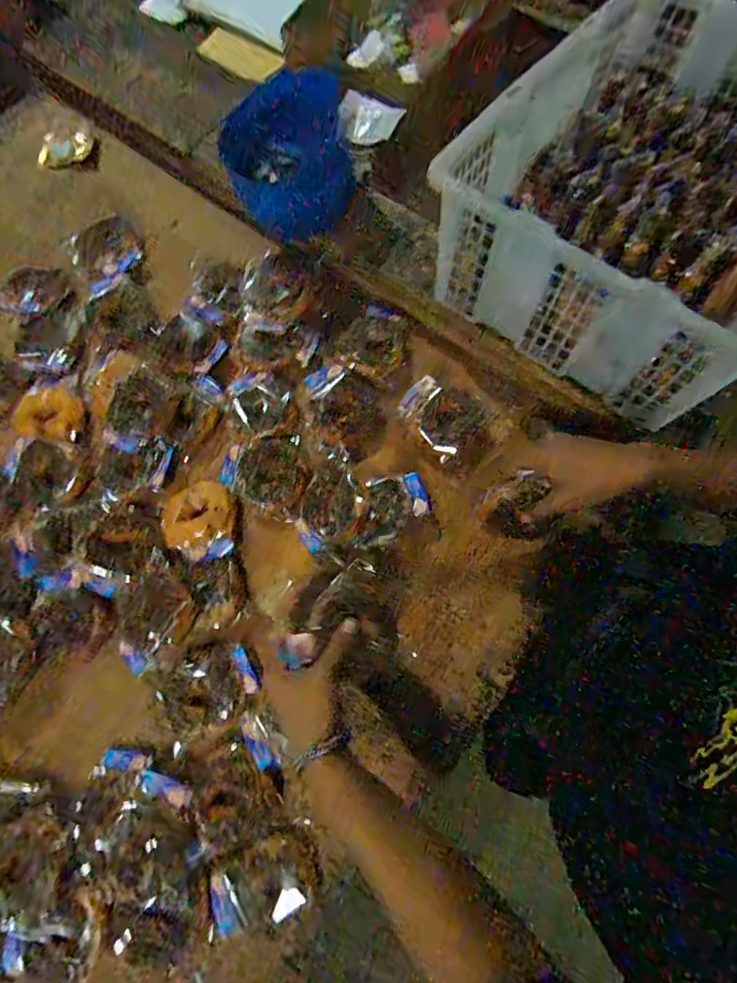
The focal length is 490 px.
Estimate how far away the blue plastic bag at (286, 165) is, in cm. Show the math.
Edge pixels: (286, 68), (287, 242)
Real size: about 22.4 cm
Size in the image = sqrt((287 - 286)^2 + (242 - 68)^2) = 174 px
Distance = focal length * real size / size in the image = 490 * 22.4 / 174 = 63.1 cm
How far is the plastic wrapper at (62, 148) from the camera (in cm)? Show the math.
Edge pixels: (39, 152), (93, 149)
Real size: about 8.8 cm
Size in the image = sqrt((93 - 39)^2 + (152 - 149)^2) = 54 px
Distance = focal length * real size / size in the image = 490 * 8.8 / 54 = 79.9 cm
